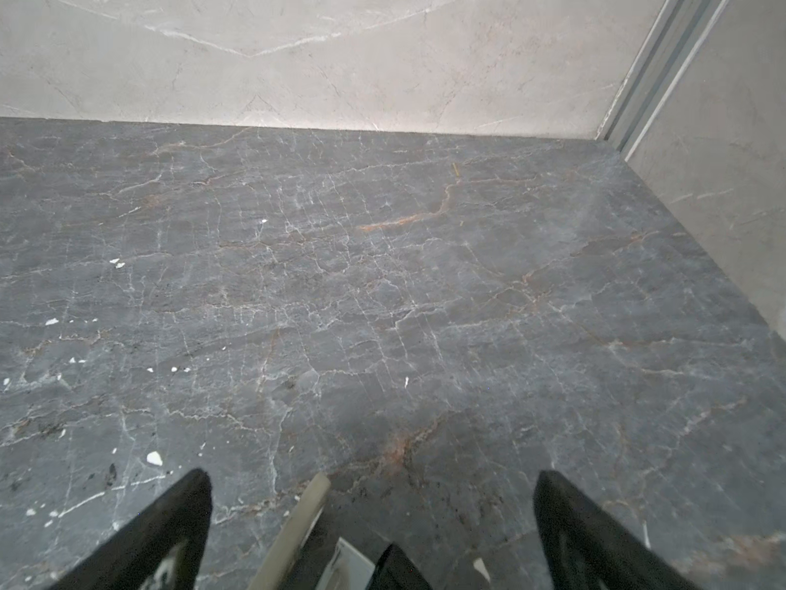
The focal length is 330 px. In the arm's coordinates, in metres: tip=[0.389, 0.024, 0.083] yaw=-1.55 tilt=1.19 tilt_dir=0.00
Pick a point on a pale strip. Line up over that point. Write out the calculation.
Pale strip: at (301, 522)
Going straight down, the gripper lands at: (366, 531)
Offset right in the image: about -0.025 m
Offset up in the image: about -0.002 m
Image right, in the arm's axes = (cos(yaw), sin(yaw)) = (cos(-1.55), sin(-1.55)) = (0.021, -1.000)
Image up, in the arm's axes = (-sin(yaw), cos(yaw)) = (1.000, 0.021)
Move = offset right * image right + offset up * image up = -0.025 * (0.021, -1.000) + (-0.002) * (1.000, 0.021) = (-0.003, 0.025) m
New position = tip + move = (0.389, 0.024) + (-0.003, 0.025) = (0.386, 0.049) m
Length of the move = sqrt((-0.003)^2 + 0.025^2) = 0.025 m
Lined up to begin with (within 0.02 m)? 0.025 >= 0.02, so no
